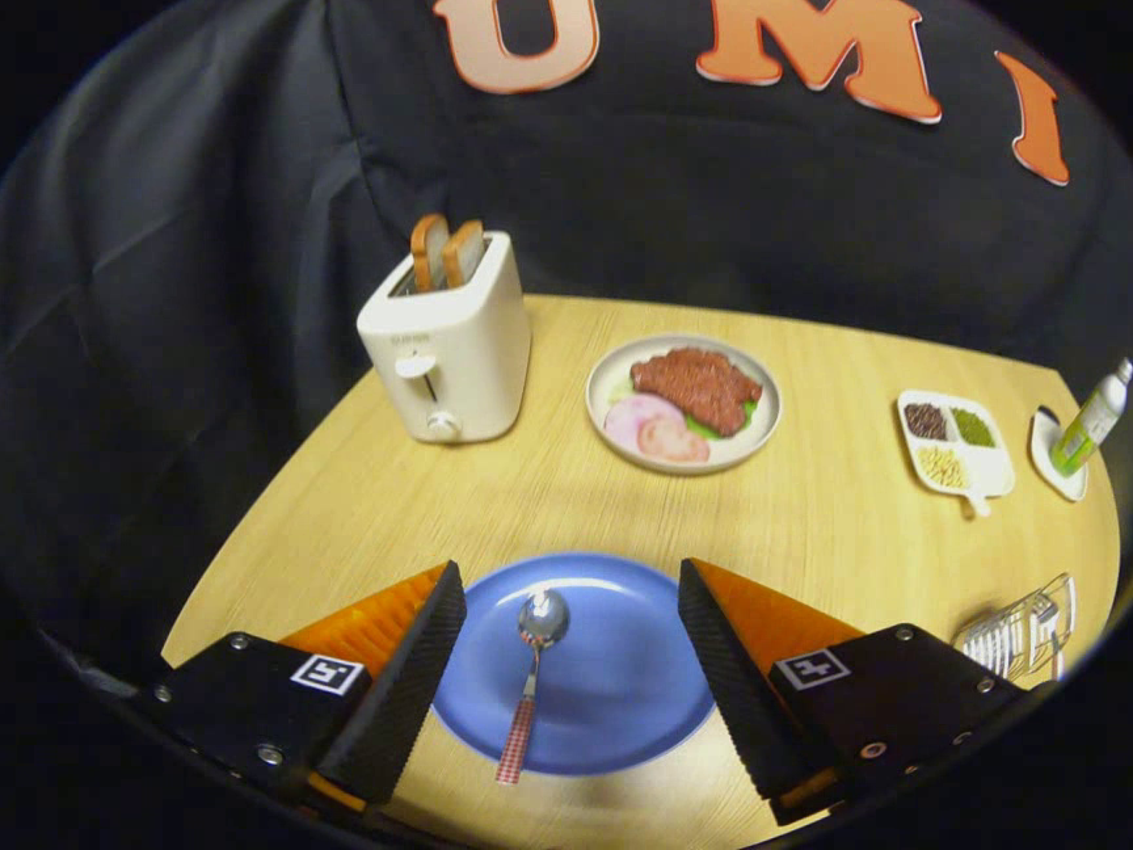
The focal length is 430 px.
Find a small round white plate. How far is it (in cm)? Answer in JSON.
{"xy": [733, 447], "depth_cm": 39.1}
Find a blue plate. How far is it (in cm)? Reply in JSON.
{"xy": [622, 684], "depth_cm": 22.6}
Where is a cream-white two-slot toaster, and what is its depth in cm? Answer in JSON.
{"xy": [447, 336], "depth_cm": 33.1}
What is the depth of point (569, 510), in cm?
36.2
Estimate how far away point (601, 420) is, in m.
0.434
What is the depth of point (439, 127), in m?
0.585
